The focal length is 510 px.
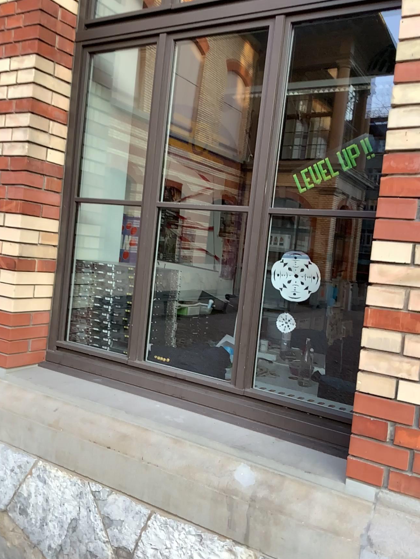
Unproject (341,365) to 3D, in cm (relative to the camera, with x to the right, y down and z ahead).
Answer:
(81, 53, 320)

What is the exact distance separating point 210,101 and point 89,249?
2433 mm

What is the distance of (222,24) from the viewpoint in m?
2.24

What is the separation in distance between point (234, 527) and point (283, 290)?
92cm

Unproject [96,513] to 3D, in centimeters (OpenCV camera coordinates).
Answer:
(-46, 95, 210)

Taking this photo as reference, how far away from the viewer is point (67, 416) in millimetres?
2242

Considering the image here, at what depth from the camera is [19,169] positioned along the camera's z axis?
8.39 ft

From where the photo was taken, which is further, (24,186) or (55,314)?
(55,314)

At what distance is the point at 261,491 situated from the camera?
1752 millimetres

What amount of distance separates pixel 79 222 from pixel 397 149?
1933mm

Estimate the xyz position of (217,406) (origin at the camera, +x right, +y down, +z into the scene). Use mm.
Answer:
(33, 536, 2179)

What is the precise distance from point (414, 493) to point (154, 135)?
5.80ft

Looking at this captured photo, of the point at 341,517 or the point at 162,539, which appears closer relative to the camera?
the point at 341,517

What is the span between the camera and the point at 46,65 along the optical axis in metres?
2.57

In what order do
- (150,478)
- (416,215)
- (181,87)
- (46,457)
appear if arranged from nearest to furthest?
(416,215), (150,478), (46,457), (181,87)

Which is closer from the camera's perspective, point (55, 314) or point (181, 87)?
point (55, 314)

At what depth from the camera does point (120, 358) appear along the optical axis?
254cm

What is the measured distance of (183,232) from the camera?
4516mm

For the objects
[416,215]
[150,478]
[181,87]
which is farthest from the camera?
[181,87]

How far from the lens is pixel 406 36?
1.60 m

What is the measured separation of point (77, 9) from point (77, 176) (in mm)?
820

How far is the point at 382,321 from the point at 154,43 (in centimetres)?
167

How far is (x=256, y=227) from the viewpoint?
2.15m
